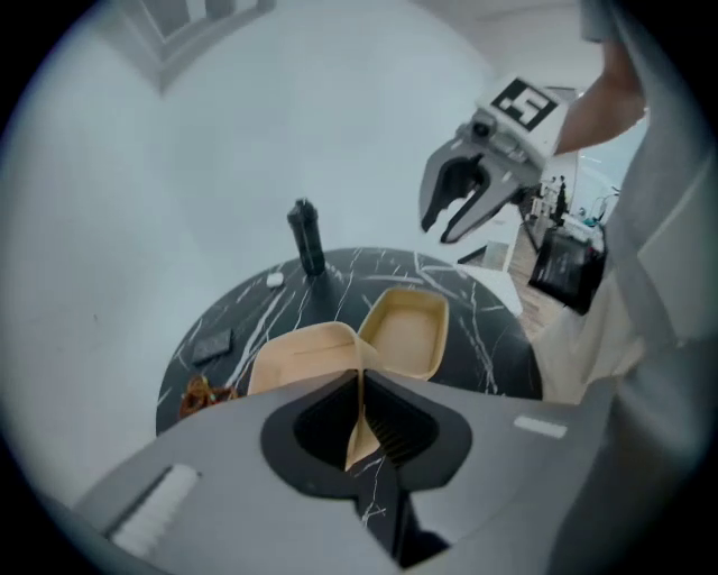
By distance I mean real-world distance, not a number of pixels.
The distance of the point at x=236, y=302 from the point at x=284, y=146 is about twenty-eight inches.
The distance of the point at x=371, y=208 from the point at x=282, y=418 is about forty-two inches.
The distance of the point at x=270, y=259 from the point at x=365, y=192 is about twenty-five inches.
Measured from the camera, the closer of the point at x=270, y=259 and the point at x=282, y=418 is the point at x=282, y=418.
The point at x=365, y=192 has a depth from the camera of thirty-five inches.
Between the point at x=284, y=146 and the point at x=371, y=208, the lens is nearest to the point at x=284, y=146.
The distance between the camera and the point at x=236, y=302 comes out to seventeen inches.
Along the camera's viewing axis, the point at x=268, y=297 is seventeen inches out.
